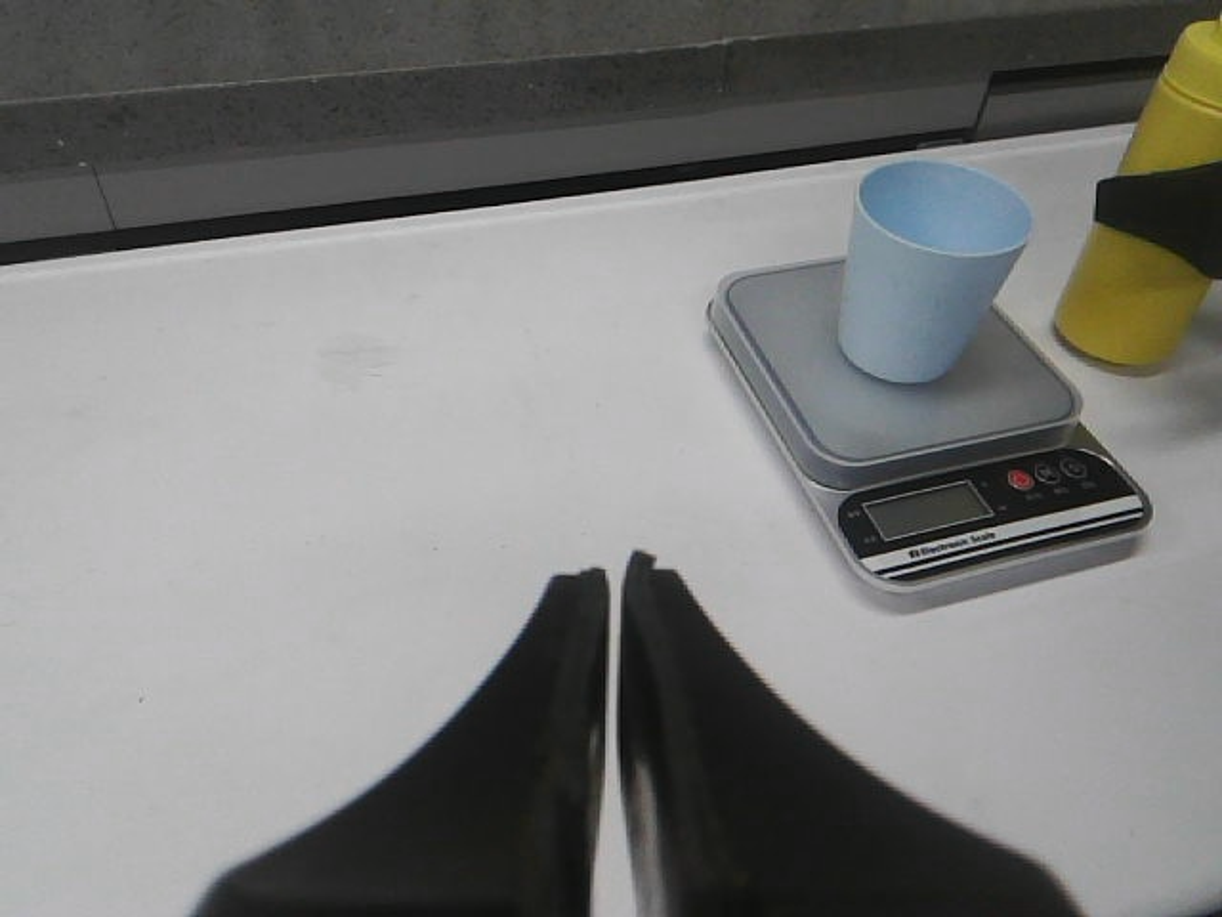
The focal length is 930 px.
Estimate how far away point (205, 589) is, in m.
0.392
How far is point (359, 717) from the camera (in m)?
0.354
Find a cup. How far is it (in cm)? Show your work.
Position in the image: (940, 234)
Opposite edges: (917, 381), (950, 164)
Size in the image = √((950 - 917)² + (381 - 164)²) = 219 px
True size ≈ 10.0 cm
Distance from the camera = focal length × true size / size in the image = 930 × 10.0 / 219 = 42.5 cm
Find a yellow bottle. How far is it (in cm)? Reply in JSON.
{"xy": [1131, 297], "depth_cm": 48.6}
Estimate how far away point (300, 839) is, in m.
0.064
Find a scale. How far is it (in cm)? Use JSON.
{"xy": [961, 476], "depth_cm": 42.8}
